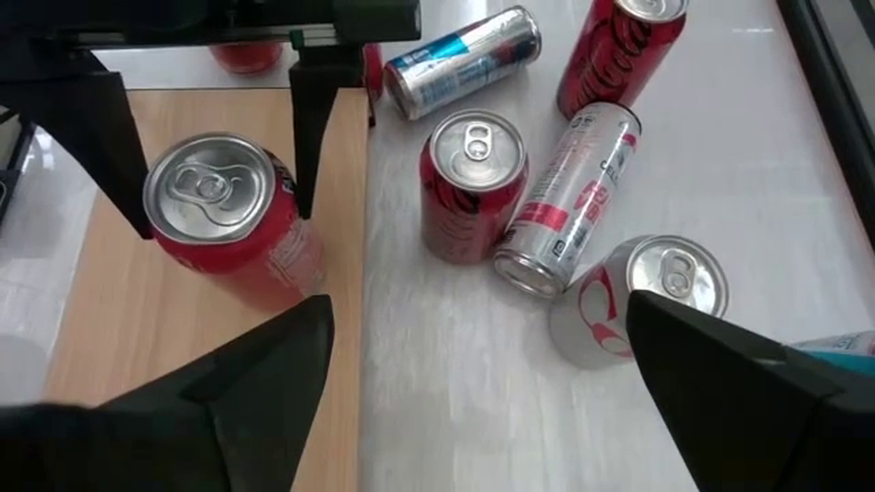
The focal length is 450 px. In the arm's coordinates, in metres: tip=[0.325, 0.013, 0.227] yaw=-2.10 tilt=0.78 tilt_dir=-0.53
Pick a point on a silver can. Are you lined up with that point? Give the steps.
Silver can: pixel (557, 217)
Where the gripper would land if lowered straight down: (449, 400)
Error right in the image ≈ 0.074 m
Error up in the image ≈ 0.115 m
Image right, in the arm's axes = (cos(yaw), sin(yaw)) = (cos(-2.10), sin(-2.10)) = (-0.505, -0.863)
Image up, in the arm's axes = (-sin(yaw), cos(yaw)) = (0.863, -0.505)
Move = error right × image right + error up × image up = 0.074 × (-0.505, -0.863) + 0.115 × (0.863, -0.505) = (0.062, -0.122) m
New position = tip + move = (0.325, 0.013) + (0.062, -0.122) = (0.387, -0.109) m
Distance to move = √(0.062² + (-0.122)²) = 0.137 m
Lined up (within 0.02 m)? 0.137 ≥ 0.02, so no
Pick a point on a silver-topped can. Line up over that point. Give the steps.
Silver-topped can: pixel (663, 265)
Where the gripper would land if lowered straight down: (449, 400)
Error right in the image ≈ 0.107 m
Error up in the image ≈ 0.056 m
Image right, in the arm's axes = (cos(yaw), sin(yaw)) = (cos(-2.10), sin(-2.10)) = (-0.505, -0.863)
Image up, in the arm's axes = (-sin(yaw), cos(yaw)) = (0.863, -0.505)
Move = error right × image right + error up × image up = 0.107 × (-0.505, -0.863) + 0.056 × (0.863, -0.505) = (-0.006, -0.121) m
New position = tip + move = (0.325, 0.013) + (-0.006, -0.121) = (0.319, -0.108) m
Distance to move = √((-0.006)² + (-0.121)²) = 0.121 m
Already lined up (within 0.02 m)? 0.121 ≥ 0.02, so no
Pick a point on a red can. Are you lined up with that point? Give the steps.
Red can: pixel (633, 28)
Where the gripper would land if lowered straight down: (449, 400)
Error right in the image ≈ 0.122 m
Error up in the image ≈ 0.224 m
Image right, in the arm's axes = (cos(yaw), sin(yaw)) = (cos(-2.10), sin(-2.10)) = (-0.505, -0.863)
Image up, in the arm's axes = (-sin(yaw), cos(yaw)) = (0.863, -0.505)
Move = error right × image right + error up × image up = 0.122 × (-0.505, -0.863) + 0.224 × (0.863, -0.505) = (0.132, -0.218) m
New position = tip + move = (0.325, 0.013) + (0.132, -0.218) = (0.457, -0.205) m
Distance to move = √(0.132² + (-0.218)²) = 0.255 m
Lined up (within 0.02 m)? 0.255 ≥ 0.02, so no
